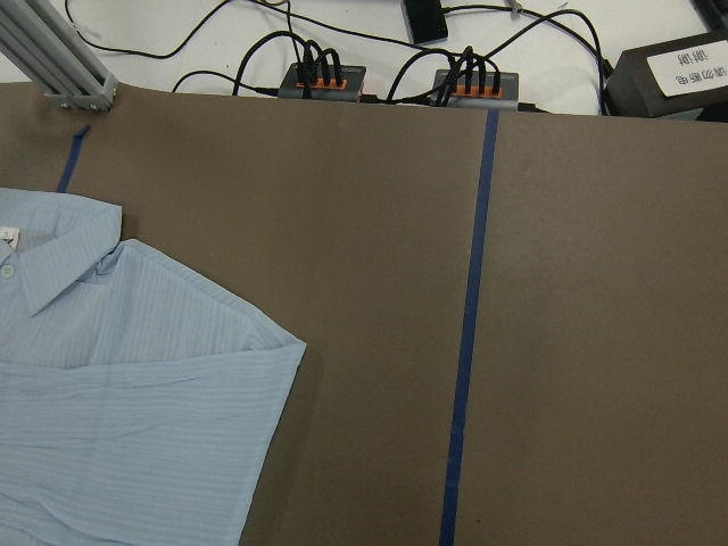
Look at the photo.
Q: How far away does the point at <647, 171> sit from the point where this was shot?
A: 44.3 cm
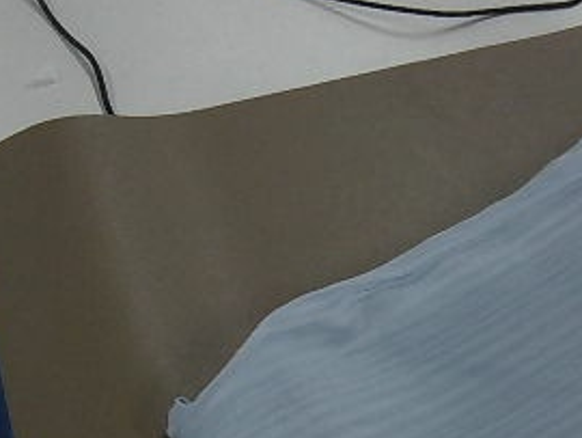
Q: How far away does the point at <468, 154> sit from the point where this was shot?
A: 41.8 cm
